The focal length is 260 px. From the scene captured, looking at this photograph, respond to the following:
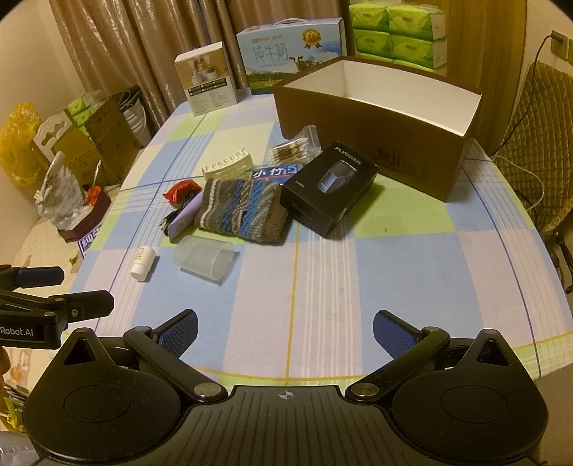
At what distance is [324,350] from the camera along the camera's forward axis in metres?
0.26

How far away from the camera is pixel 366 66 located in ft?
1.61

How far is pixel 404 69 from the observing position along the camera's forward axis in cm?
43.6

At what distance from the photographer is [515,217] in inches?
12.23

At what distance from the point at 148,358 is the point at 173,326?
0.112ft

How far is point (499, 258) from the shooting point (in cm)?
28.0

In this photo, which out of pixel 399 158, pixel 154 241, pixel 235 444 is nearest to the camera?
pixel 235 444

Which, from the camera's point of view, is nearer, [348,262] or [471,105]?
[348,262]

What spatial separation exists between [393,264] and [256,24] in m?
1.57

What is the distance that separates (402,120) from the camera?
1.012 ft

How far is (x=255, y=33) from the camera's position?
1.752 ft

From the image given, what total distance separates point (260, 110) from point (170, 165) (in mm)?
272

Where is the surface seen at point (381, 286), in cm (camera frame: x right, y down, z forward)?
(11.1, 4.4, 29.5)

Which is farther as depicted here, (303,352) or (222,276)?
(222,276)

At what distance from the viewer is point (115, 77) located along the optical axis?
130.4 centimetres

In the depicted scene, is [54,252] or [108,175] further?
[108,175]

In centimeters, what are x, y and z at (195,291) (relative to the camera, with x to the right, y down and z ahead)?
(-11.8, 5.6, 33.4)

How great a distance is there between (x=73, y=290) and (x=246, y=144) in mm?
451

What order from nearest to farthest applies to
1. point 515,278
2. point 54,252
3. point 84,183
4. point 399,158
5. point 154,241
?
point 515,278, point 399,158, point 154,241, point 54,252, point 84,183

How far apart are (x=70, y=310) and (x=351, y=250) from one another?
0.30 metres

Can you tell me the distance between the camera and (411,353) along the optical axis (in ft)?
0.24

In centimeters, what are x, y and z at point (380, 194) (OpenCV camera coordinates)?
(14.4, -8.3, 38.6)

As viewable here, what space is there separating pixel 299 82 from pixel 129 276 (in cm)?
47.8
